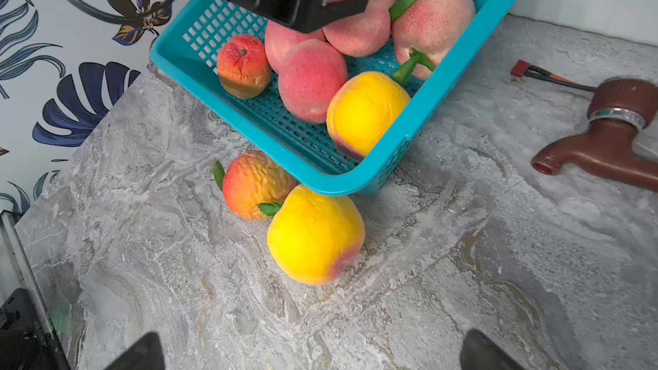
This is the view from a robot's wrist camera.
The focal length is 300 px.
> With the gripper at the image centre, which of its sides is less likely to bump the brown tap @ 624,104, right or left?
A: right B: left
B
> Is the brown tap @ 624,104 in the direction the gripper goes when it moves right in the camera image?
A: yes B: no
A
